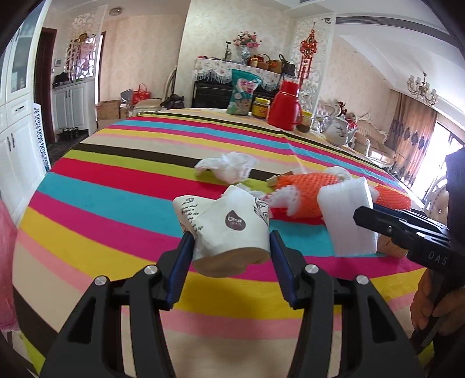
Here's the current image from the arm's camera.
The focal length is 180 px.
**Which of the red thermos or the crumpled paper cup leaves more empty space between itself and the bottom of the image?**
the red thermos

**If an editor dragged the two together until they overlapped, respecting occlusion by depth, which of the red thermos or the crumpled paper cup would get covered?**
the red thermos

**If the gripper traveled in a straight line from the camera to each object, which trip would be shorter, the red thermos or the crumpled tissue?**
the crumpled tissue

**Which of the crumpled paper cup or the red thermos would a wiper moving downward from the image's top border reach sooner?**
the red thermos

